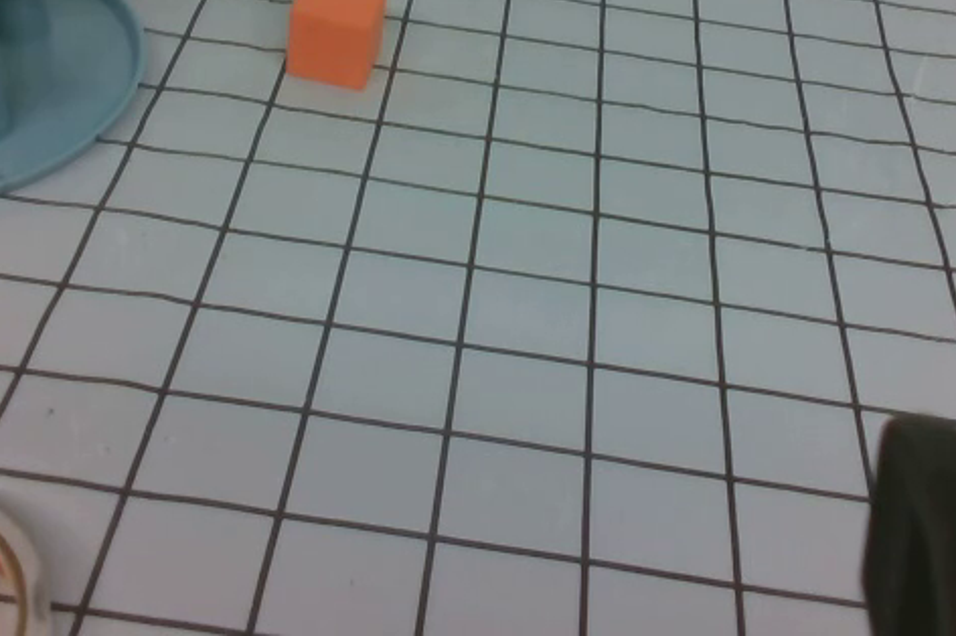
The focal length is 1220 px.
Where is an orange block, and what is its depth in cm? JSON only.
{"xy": [335, 29], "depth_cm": 54.4}
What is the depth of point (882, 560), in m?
0.11
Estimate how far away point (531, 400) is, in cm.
43.9
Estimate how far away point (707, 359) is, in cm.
46.5
